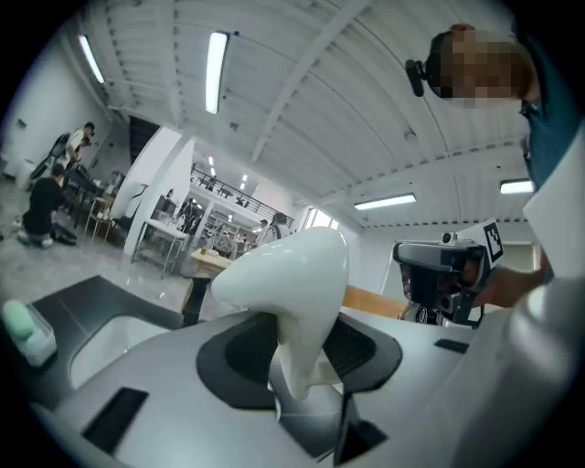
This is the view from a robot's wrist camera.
Q: How far does pixel x=310, y=160 lie from the point of view of this shot?
A: 2.32m
Q: How far does pixel x=401, y=304 lie from the point of view of this shot?
A: 2.36m
Q: How far does pixel x=314, y=114 lie from the point of view of this shot?
A: 1.43m
Q: How far does pixel x=349, y=288 lie from the point of view of this shot?
A: 3.62m
Q: How far does pixel x=308, y=199 lie from the point of view of this shot?
A: 3.34m
Q: How far does pixel x=386, y=201 lie from the point of view of this shot?
A: 1.99m
